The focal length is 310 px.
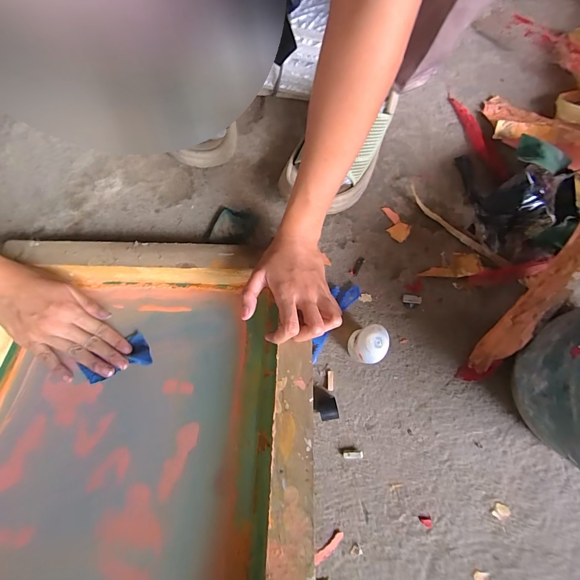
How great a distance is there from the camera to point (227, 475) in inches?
11.71

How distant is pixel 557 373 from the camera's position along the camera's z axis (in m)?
0.286

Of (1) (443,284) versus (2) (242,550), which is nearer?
(2) (242,550)

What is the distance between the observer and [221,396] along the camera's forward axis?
0.334m

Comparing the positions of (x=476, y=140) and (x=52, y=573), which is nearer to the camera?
(x=52, y=573)

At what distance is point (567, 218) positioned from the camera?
39.4cm

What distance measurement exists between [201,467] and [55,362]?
20.0 cm

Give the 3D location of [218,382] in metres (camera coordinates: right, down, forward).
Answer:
(-0.078, 0.101, 0.341)

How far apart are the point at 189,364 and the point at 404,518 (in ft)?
0.979

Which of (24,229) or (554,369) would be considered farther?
(24,229)

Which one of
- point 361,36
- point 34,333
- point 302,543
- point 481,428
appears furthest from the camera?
point 481,428

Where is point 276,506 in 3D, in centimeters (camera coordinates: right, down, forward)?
(-1.1, 17.7, 25.4)

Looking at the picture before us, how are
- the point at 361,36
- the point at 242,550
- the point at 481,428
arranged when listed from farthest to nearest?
1. the point at 481,428
2. the point at 242,550
3. the point at 361,36

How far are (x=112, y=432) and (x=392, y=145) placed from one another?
0.499 meters

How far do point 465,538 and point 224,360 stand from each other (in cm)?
33.6

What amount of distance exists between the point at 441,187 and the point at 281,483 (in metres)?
0.412

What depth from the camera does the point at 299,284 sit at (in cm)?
32.0

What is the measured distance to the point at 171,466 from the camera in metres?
0.302

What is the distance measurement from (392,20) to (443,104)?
313mm

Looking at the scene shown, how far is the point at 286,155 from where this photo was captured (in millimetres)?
452

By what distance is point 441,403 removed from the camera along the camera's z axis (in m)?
0.375

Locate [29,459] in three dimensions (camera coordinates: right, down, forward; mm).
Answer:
(-256, 166, 307)

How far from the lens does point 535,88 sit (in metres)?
0.452
